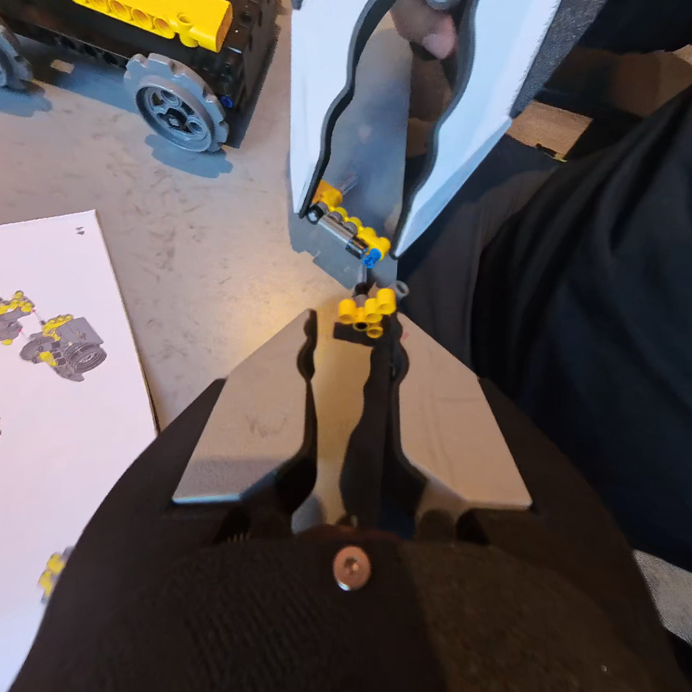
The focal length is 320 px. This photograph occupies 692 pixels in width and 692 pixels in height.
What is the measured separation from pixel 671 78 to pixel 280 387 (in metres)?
0.478

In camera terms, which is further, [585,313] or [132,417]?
[585,313]

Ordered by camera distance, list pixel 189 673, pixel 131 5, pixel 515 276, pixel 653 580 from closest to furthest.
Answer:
pixel 189 673, pixel 131 5, pixel 515 276, pixel 653 580

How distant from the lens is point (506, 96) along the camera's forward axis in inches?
4.25

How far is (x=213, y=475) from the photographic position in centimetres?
6.8

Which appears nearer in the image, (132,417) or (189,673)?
(189,673)

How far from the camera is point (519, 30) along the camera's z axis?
100 millimetres

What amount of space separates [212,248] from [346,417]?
3.98 inches

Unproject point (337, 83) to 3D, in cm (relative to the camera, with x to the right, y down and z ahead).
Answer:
(-0.3, -9.2, 11.1)

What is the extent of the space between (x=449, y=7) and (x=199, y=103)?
0.366 ft

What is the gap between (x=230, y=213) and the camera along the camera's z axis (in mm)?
158

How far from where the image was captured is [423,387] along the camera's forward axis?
9.0 centimetres

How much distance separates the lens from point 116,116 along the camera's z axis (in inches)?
6.11

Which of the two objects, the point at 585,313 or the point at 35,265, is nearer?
the point at 35,265

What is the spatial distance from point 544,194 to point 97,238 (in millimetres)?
306

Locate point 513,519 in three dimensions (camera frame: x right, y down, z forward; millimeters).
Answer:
(32, 33, 59)

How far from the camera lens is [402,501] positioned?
0.250 feet

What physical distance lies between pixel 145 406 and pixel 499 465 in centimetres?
12.7

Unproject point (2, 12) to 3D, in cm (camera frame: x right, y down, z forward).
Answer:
(-13.5, -13.2, 13.0)

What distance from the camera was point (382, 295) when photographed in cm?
13.7

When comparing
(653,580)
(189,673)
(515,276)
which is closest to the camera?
(189,673)

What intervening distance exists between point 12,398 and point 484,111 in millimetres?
200

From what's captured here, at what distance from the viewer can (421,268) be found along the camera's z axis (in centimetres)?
31.2
